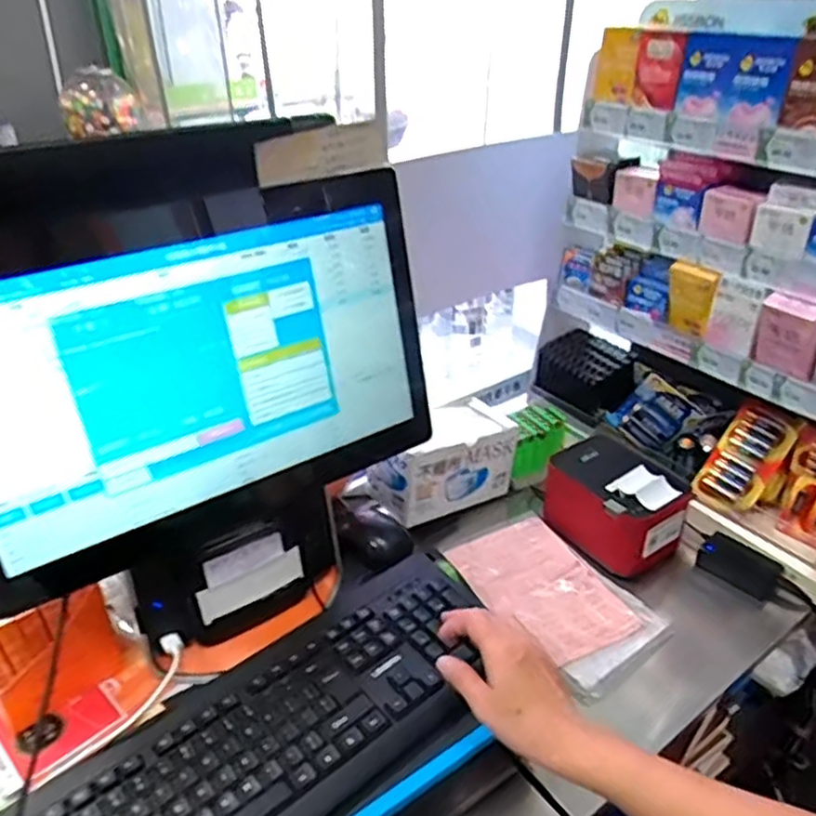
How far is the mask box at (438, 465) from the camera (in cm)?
97.8
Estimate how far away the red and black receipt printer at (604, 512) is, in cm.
92.6
